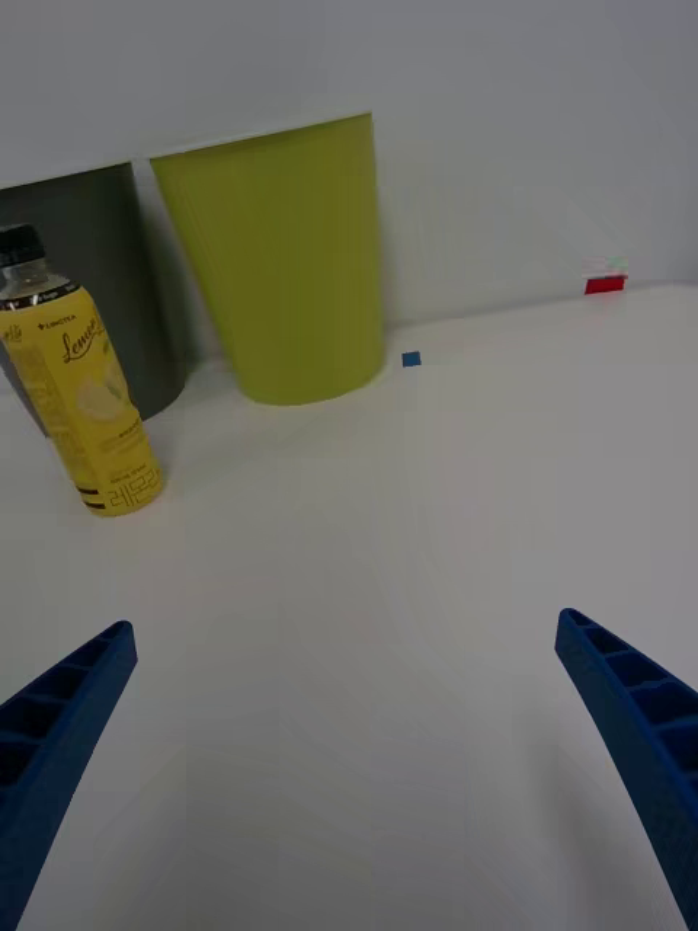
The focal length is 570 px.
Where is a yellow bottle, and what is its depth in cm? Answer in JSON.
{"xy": [57, 341], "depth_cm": 36.4}
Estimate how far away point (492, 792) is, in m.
0.223
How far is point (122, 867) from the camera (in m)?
0.222
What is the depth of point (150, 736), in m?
0.270
